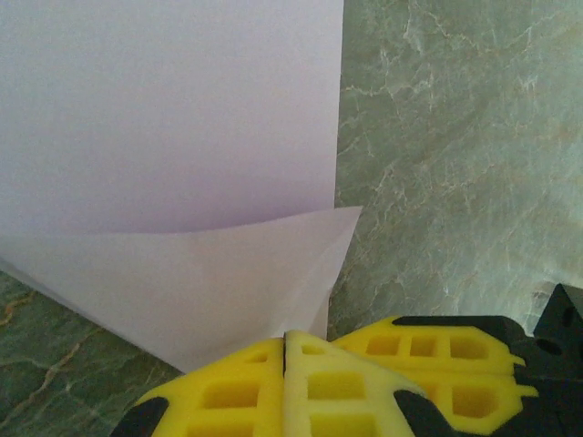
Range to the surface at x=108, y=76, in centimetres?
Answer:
About 7.5 centimetres.
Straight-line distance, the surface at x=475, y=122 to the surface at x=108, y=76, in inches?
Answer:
Roughly 7.1 inches in a straight line.
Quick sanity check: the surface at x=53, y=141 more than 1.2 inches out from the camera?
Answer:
Yes.
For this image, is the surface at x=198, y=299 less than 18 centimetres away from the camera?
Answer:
Yes.
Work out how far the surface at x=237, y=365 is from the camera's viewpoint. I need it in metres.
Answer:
Looks like 0.073 metres.
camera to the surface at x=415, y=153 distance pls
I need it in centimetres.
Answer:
Somewhere near 15.4 centimetres.
